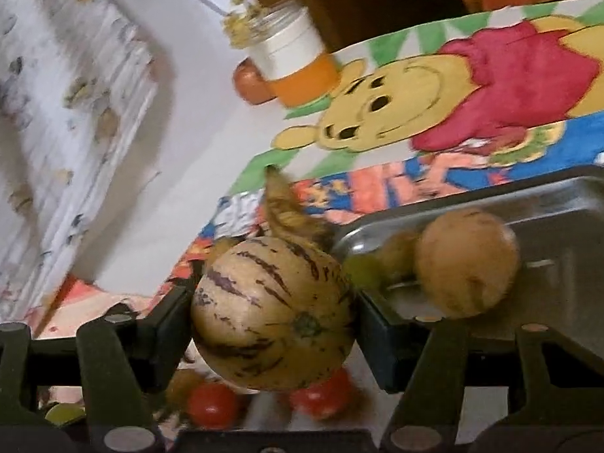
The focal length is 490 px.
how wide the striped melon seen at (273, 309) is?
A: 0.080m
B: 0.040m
B: 0.040m
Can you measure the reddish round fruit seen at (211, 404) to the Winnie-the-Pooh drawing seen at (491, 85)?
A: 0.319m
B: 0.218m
A: 0.319m
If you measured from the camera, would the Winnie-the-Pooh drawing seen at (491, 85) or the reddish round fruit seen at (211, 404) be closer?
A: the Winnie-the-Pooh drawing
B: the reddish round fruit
B: the reddish round fruit
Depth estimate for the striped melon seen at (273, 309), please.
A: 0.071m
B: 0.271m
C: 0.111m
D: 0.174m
C: 0.111m
